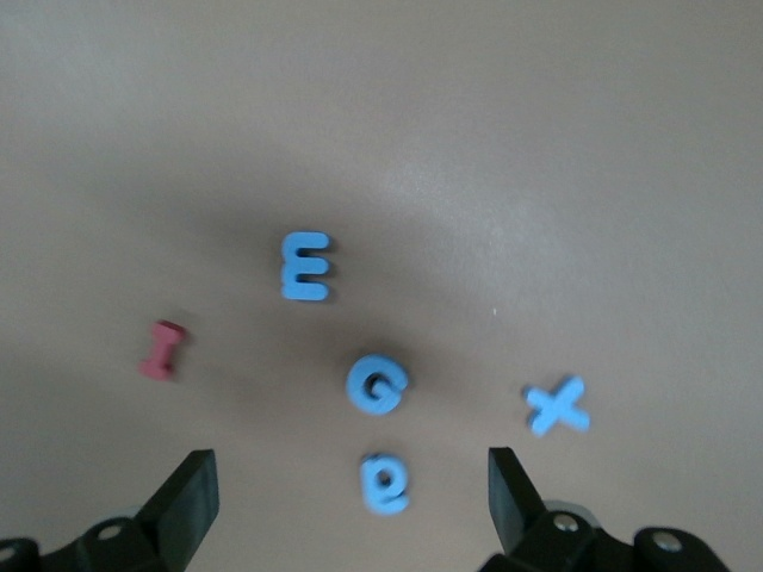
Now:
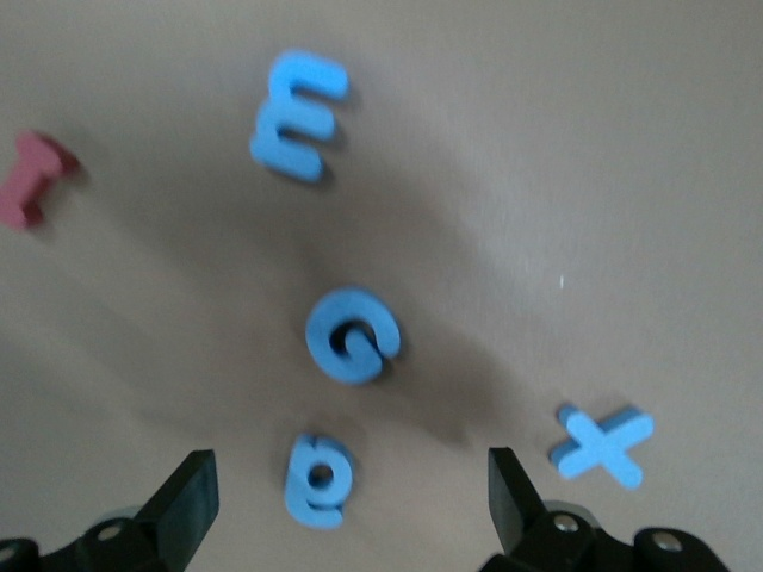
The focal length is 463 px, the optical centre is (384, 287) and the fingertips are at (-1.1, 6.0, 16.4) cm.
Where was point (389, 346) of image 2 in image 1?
[401, 384]
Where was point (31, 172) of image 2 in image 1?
[162, 345]
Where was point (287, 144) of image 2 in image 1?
[303, 283]
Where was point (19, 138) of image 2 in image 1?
[152, 329]
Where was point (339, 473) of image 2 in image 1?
[397, 472]
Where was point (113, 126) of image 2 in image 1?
[200, 304]
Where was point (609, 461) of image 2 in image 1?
[564, 416]
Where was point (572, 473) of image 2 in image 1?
[541, 433]
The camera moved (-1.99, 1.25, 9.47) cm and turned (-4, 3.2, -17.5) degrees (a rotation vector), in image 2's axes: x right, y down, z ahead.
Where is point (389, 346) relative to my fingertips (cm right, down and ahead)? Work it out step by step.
Match in image 1: (401, 384)
Lens distortion: small
Corrected for the turn = (401, 384) rotated by (4, -3.2, 17.5) degrees = (351, 348)
Disparity in x = 351 - 389 = -38 px
Pixels from centre = 351 - 384 = -33 px
Depth = (focal length × move right - pixels from centre × move ahead) / disparity = (463 × (-1.99) - (-33) × 9.47) / (-38) = (-921.37 - (-312.51)) / (-38) = -608.86 / (-38) = 16.0 cm
Right of the camera = (x - centre x) × depth / focal length = (389 - 384) × 16.0 / 463 = 0.2 cm
Down from the camera = (y - centre y) × depth / focal length = (346 - 287) × 16.0 / 463 = 2.0 cm
Offset = (right, down, depth) - fingertips = (0.2, 2.0, 16.0) - (-1.1, 6.0, 16.4) = (1.3, -4.0, -0.4) cm
Between the fingers? no
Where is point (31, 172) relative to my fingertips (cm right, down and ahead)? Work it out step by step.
Match in image 1: (162, 345)
Lens distortion: small
Corrected for the turn = (162, 345) rotated by (4, -3.2, 17.5) degrees = (127, 239)
Disparity in x = 127 - 31 = 96 px
Pixels from centre = 127 - 384 = -257 px
Depth = (focal length × move right - pixels from centre × move ahead) / disparity = (463 × (-1.99) - (-257) × 9.47) / 96 = (-921.37 - (-2433.79)) / 96 = 1512.42 / 96 = 15.8 cm
Right of the camera ≈ -12.2 cm
Down from the camera ≈ -4.0 cm
Offset = (right, down, depth) - fingertips = (-12.2, -4.0, 15.8) - (-1.1, 6.0, 16.4) = (-11.1, -10.0, -0.6) cm
Between the fingers? no
